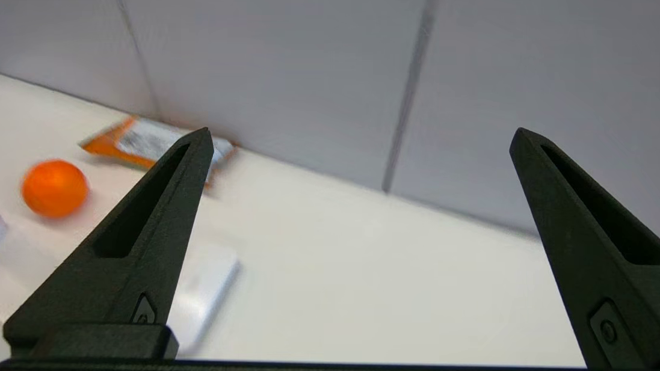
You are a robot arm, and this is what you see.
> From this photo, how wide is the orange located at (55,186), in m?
That'd be about 0.084m.
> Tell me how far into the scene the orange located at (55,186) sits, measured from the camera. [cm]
53.0cm from the camera.
